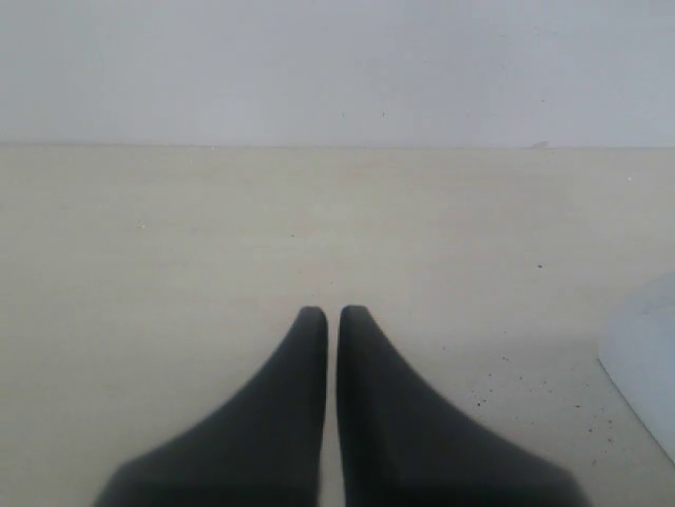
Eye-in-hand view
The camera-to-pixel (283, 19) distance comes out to 61.4 cm.
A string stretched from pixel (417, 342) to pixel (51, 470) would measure 24.9 cm.
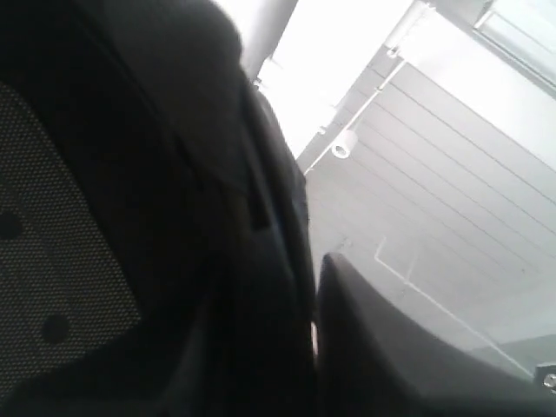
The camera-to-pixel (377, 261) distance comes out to 537.8 cm.
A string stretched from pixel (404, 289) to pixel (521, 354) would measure 136.4 cm.
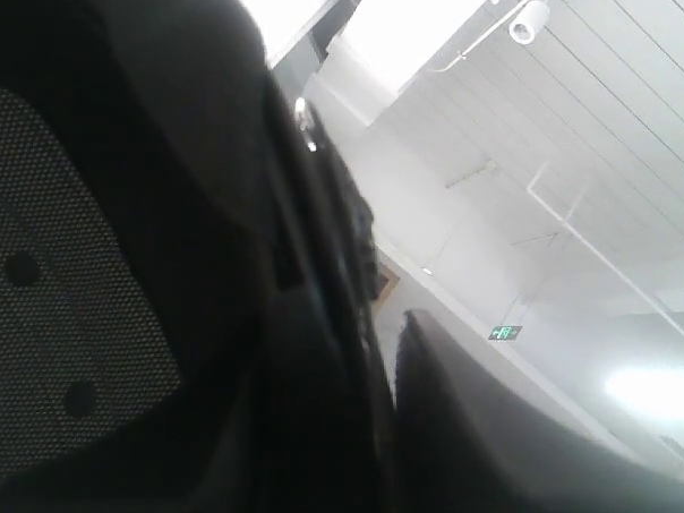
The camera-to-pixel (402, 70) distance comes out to 352.7 cm.
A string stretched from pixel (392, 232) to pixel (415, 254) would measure 29.8 cm.
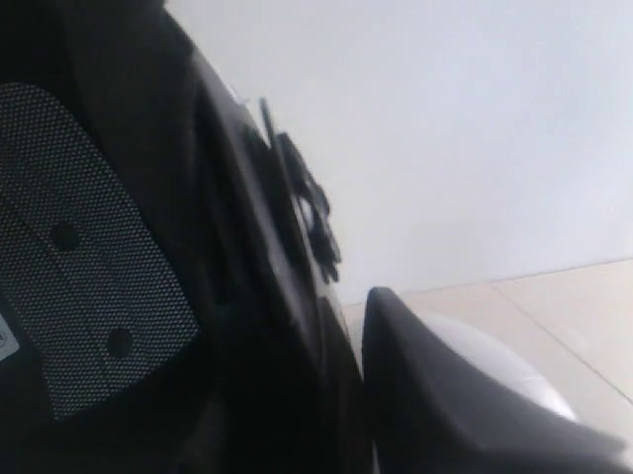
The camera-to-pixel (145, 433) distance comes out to 5.6 cm.
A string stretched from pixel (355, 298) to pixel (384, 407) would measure 70.0 cm.
